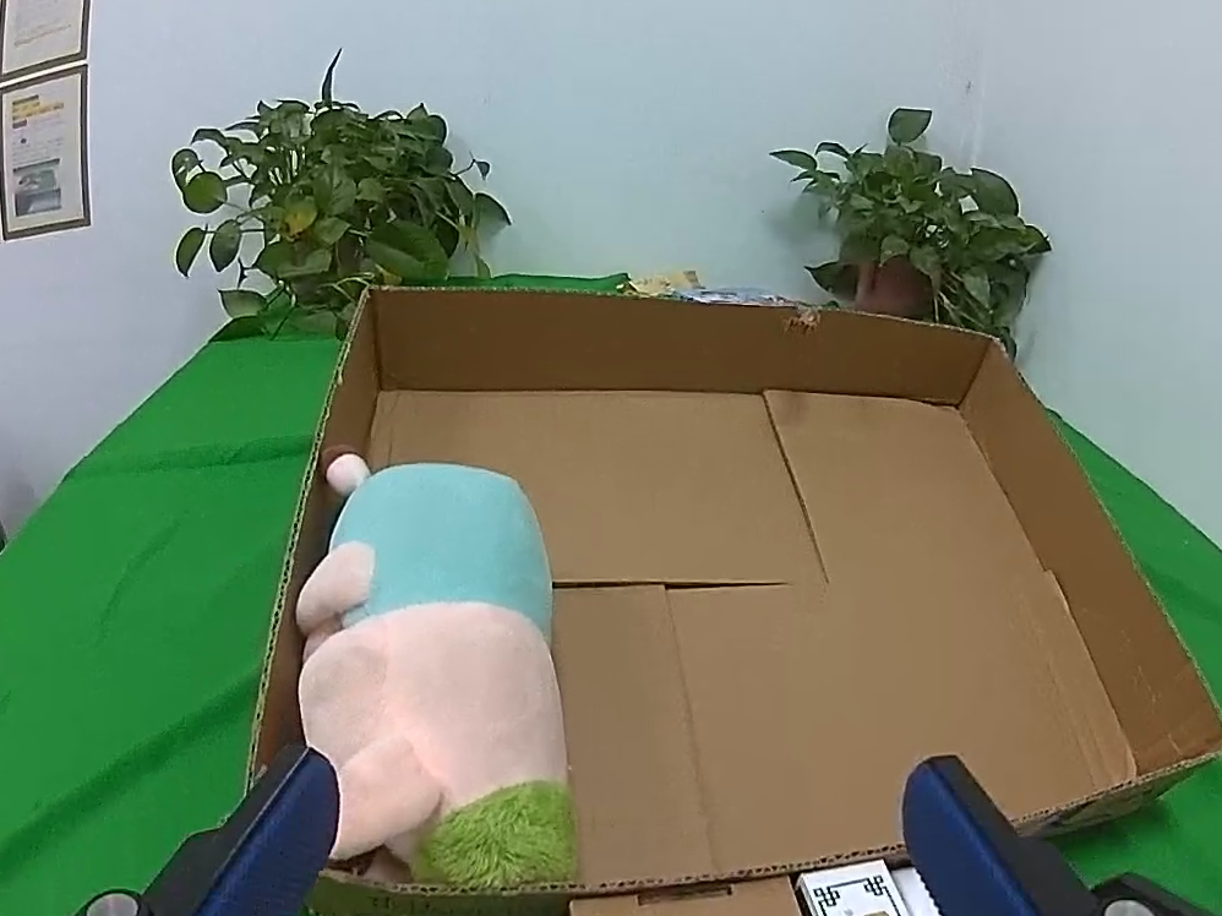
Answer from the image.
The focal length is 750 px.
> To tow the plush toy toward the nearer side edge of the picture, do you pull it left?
yes
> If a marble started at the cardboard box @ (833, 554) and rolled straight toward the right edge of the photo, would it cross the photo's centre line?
no
